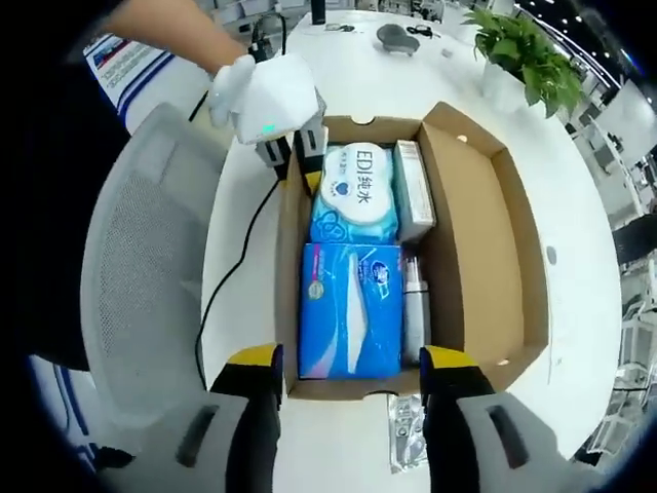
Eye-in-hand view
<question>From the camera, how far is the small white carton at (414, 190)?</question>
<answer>I'd estimate 21.8 cm.</answer>
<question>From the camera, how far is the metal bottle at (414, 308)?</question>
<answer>I'd estimate 21.9 cm.</answer>
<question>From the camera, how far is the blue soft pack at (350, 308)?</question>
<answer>I'd estimate 19.1 cm.</answer>
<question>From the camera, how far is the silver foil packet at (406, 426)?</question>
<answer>I'd estimate 20.3 cm.</answer>
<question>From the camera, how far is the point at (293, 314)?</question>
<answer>I'd estimate 18.7 cm.</answer>
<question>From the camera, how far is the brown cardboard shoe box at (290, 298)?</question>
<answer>I'd estimate 18.3 cm.</answer>
